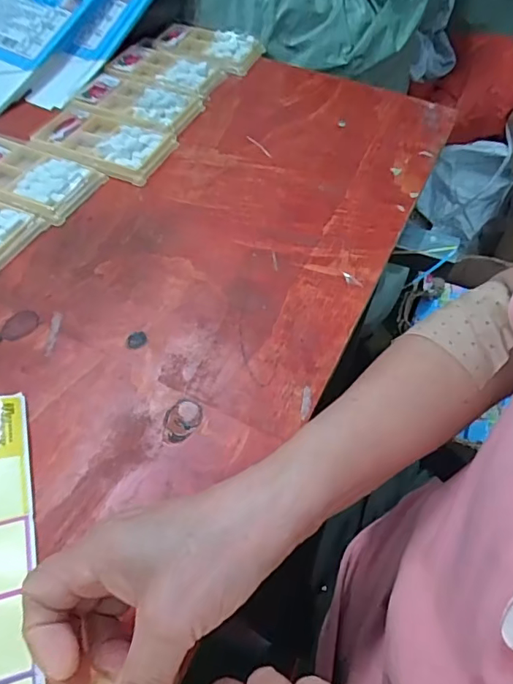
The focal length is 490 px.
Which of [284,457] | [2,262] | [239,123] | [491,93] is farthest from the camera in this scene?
[491,93]

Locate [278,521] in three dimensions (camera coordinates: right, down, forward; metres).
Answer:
(0.009, 0.076, 0.207)

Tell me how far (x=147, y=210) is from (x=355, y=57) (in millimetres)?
456

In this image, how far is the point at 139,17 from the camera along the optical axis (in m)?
0.606

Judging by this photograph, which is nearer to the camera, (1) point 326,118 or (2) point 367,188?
(2) point 367,188

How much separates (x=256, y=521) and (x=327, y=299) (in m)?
0.236

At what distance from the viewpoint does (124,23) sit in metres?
0.593

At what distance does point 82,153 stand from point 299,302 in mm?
269

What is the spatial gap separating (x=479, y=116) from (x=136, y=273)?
85.2 centimetres

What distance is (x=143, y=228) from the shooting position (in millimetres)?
444

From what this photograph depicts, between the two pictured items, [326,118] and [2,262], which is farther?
[326,118]

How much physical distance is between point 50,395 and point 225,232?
20.7 cm

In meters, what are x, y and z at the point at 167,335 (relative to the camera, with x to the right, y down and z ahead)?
(-0.068, -0.005, 0.377)

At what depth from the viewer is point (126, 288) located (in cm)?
40.3

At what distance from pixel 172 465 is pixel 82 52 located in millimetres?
510

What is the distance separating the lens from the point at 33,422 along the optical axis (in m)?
0.329

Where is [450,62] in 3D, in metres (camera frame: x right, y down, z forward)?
(0.402, -0.579, 1.019)

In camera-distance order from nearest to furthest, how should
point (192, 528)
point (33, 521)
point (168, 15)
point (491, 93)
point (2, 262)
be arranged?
1. point (192, 528)
2. point (33, 521)
3. point (2, 262)
4. point (168, 15)
5. point (491, 93)

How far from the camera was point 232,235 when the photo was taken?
17.47 inches

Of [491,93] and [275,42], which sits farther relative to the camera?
[491,93]

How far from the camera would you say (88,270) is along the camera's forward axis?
413mm

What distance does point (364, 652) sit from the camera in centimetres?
29.0

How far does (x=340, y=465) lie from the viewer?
229mm
